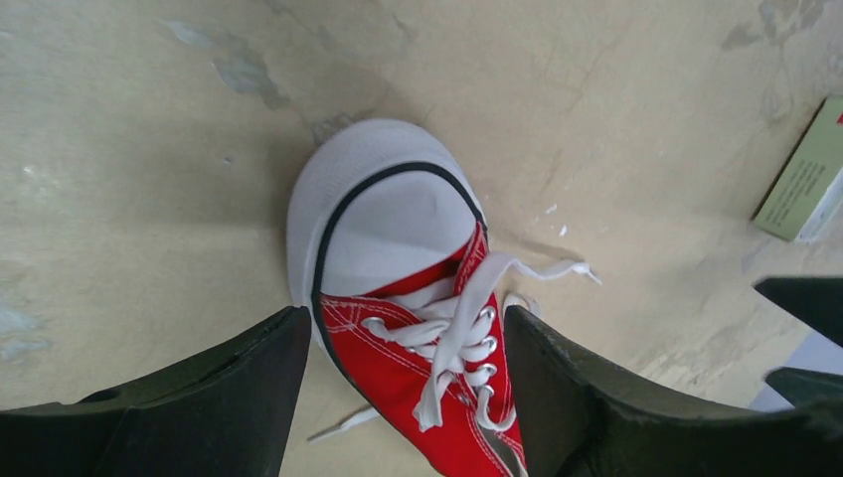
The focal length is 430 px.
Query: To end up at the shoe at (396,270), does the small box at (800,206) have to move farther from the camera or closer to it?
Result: closer
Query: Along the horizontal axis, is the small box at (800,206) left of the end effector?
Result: no
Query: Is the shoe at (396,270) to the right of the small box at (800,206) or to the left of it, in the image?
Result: left
